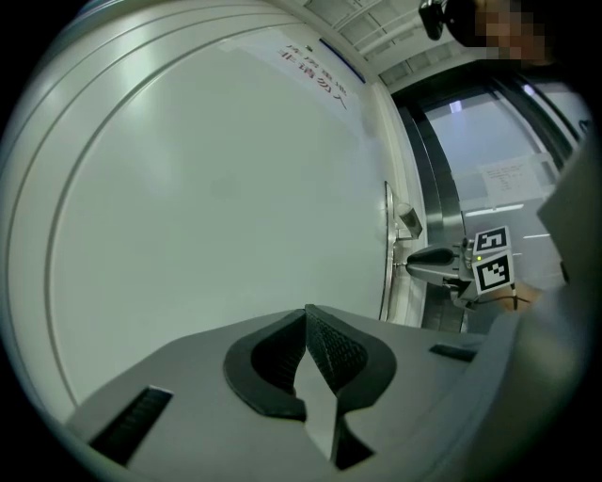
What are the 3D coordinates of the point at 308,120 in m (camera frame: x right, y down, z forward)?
(0.007, -0.166, 0.166)

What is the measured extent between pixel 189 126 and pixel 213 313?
0.503ft

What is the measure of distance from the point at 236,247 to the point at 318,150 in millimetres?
160

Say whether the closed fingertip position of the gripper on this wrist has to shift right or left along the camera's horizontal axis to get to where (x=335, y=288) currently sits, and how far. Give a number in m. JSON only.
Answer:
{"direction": "right", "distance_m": 0.032}

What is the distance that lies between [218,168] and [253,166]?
0.103ft

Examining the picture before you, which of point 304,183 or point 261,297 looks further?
point 304,183

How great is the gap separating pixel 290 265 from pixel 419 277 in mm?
257

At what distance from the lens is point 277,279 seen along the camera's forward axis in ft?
0.41

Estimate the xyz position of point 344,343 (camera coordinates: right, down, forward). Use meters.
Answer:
(0.023, 0.057, 0.065)

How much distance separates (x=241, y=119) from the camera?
0.11 meters

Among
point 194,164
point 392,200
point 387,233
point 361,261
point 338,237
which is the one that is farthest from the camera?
point 392,200

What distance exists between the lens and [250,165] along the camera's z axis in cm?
11.6

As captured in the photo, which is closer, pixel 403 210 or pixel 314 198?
pixel 314 198

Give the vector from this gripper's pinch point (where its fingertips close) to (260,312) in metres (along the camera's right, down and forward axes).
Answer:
(-0.045, 0.010, 0.001)

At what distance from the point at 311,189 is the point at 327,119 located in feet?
0.50

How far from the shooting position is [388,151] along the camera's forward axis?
1.245 feet

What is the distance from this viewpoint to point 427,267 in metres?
0.21

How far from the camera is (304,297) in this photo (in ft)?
0.46

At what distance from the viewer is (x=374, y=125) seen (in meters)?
0.35

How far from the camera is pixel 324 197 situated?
17.0 cm

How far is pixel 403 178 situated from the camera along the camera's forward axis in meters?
0.36

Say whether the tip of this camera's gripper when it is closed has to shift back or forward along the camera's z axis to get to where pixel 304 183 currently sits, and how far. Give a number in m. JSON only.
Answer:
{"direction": "forward", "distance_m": 0.042}

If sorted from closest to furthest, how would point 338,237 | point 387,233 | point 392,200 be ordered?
1. point 338,237
2. point 387,233
3. point 392,200

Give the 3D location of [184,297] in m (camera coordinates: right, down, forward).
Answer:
(-0.083, 0.041, 0.078)

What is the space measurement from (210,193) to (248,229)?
0.04 meters

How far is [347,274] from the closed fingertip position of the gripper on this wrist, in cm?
9.3

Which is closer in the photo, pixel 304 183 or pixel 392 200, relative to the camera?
pixel 304 183
